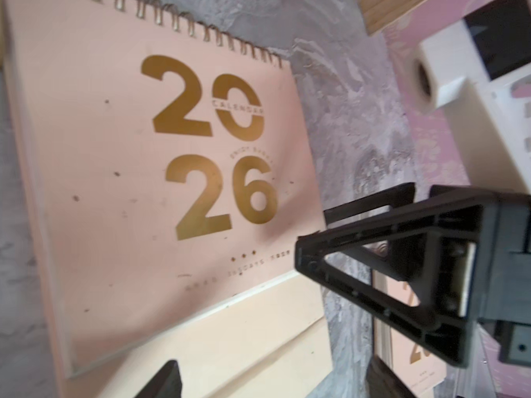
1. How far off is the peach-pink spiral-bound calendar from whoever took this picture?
about 0.114 metres
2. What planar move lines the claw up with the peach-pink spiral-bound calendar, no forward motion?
0.044 metres left; 0.048 metres up
